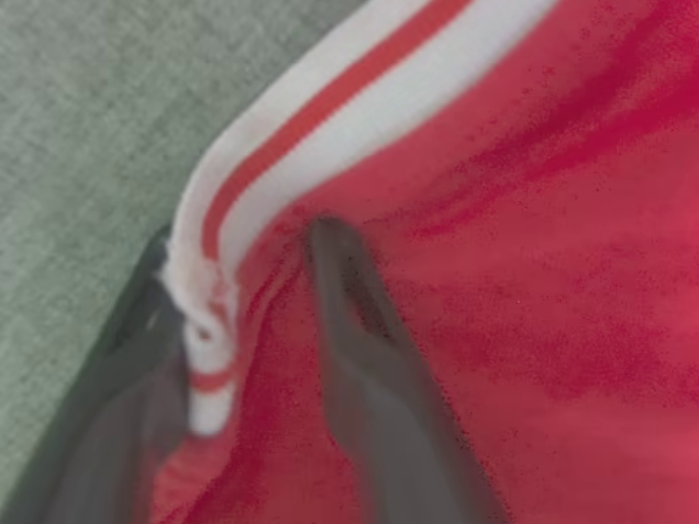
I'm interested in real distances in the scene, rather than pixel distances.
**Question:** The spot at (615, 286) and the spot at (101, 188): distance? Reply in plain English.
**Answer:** Straight-line distance, the spot at (615, 286) to the spot at (101, 188): 0.068 metres.

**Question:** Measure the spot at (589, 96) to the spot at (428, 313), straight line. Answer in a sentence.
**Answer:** The direct distance between the spot at (589, 96) and the spot at (428, 313) works out to 0.034 metres.

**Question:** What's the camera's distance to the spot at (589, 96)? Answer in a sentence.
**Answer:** The distance from the camera to the spot at (589, 96) comes out to 0.088 metres.

